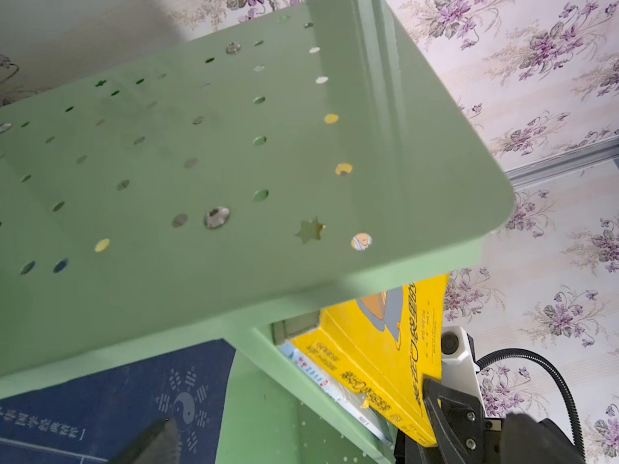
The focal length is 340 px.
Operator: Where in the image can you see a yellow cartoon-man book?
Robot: <368, 355>
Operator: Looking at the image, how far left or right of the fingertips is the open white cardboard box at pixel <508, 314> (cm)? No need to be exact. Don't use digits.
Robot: not in this picture
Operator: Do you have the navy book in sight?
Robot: yes
